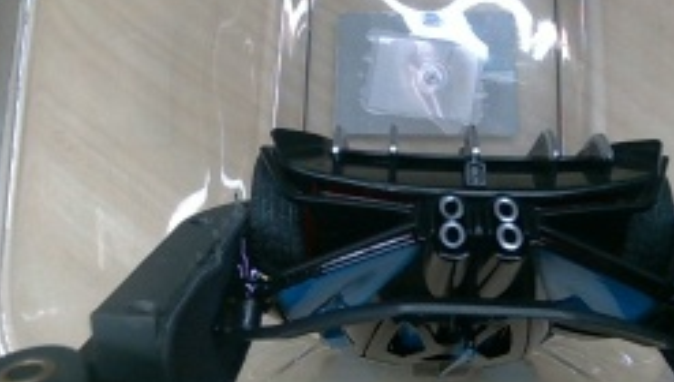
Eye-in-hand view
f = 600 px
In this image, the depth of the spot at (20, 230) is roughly 9.7 inches.
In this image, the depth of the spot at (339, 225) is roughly 3.7 inches.
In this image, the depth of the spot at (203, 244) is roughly 3.4 inches.
